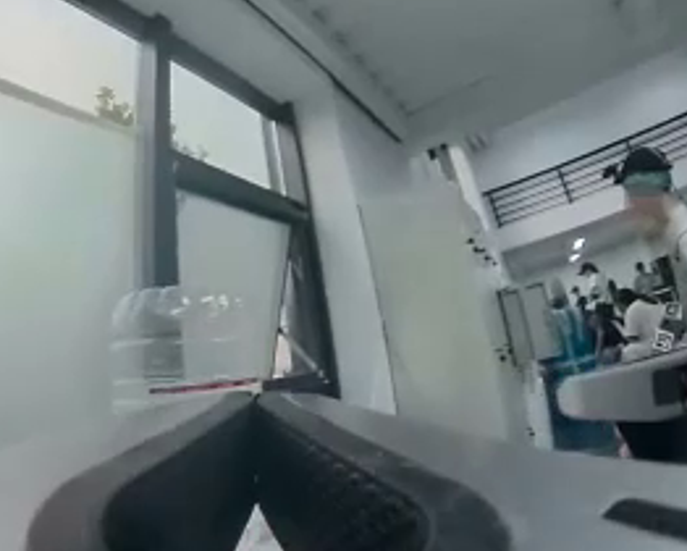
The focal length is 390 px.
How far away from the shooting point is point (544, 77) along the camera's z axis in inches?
103.32

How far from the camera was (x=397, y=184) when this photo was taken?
2.61 metres

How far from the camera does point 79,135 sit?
968 mm

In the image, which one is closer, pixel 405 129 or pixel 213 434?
pixel 213 434

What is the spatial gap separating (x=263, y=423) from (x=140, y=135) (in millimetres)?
1347

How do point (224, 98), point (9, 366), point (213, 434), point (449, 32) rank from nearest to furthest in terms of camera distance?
point (213, 434), point (9, 366), point (224, 98), point (449, 32)

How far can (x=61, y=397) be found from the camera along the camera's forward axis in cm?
81.5

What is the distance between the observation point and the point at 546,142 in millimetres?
6946

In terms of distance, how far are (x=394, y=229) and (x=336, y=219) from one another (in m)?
0.29

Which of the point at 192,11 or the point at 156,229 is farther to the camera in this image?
the point at 192,11

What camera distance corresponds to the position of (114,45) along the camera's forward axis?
3.806 feet

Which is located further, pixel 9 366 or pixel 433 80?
pixel 433 80

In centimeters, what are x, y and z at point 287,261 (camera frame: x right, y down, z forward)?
(-26.7, -6.6, 189.1)

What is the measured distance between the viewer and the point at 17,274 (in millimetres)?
758

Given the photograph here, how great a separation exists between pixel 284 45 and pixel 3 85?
126.8cm

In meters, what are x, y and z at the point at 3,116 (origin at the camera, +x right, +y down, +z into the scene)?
(-0.898, -0.403, 0.751)

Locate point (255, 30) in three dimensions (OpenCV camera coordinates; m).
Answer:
(-0.356, -1.084, 1.504)

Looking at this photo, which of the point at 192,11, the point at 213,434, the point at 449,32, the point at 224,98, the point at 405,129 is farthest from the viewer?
the point at 405,129

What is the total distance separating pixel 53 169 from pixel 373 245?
1.31 metres

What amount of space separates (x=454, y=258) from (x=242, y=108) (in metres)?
1.27

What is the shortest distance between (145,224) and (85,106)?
45.6cm

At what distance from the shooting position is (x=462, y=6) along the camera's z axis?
1.97 metres

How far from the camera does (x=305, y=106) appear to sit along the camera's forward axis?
2.04m
